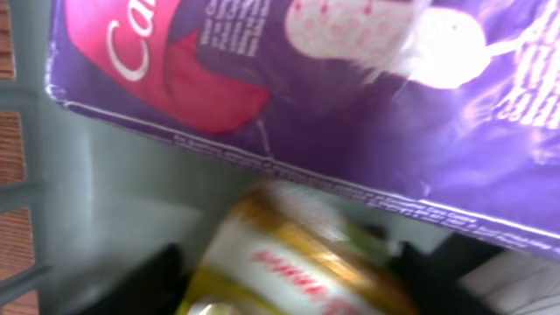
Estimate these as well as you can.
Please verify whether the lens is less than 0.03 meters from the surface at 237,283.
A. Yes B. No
B
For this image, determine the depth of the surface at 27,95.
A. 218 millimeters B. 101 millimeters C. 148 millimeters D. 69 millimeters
B
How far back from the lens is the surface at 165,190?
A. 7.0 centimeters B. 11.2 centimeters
B
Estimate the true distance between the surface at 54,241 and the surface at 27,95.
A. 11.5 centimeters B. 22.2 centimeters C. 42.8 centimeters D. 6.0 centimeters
D
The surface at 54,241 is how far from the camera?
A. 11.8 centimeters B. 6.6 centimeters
A
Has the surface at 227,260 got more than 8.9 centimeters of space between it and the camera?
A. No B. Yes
A
